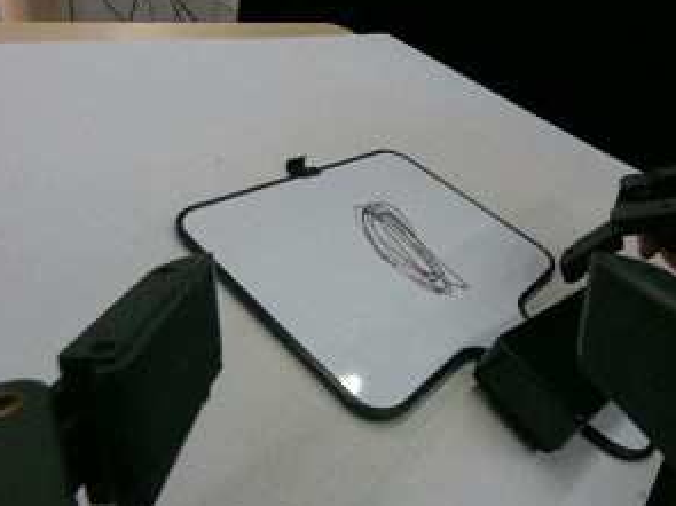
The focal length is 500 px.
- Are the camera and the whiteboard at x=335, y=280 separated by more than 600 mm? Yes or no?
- No.
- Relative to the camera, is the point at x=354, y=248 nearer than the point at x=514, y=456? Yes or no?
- No.
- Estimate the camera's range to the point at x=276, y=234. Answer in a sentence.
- The camera is 286 mm from the point at x=276, y=234.
